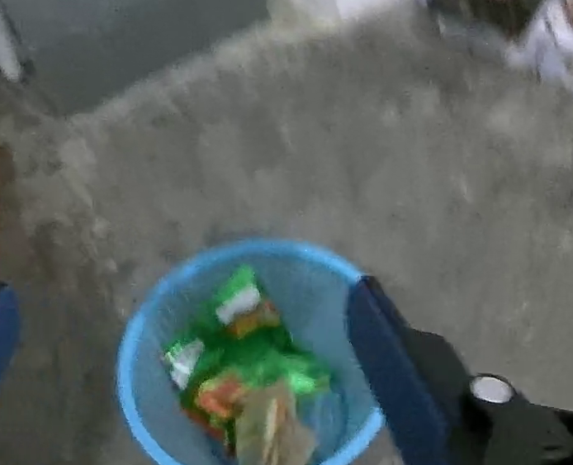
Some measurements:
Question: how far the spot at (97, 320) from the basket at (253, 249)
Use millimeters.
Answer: approx. 336 millimeters

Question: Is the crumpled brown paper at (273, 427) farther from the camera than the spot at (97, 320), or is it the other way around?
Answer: the spot at (97, 320)

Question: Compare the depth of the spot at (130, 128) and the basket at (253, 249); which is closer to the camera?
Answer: the basket at (253, 249)

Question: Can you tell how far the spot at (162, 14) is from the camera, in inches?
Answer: approx. 37.7 inches

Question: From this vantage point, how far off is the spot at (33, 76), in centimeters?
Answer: approx. 112.7 centimeters

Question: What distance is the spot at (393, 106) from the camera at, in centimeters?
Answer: approx. 91.9 centimeters

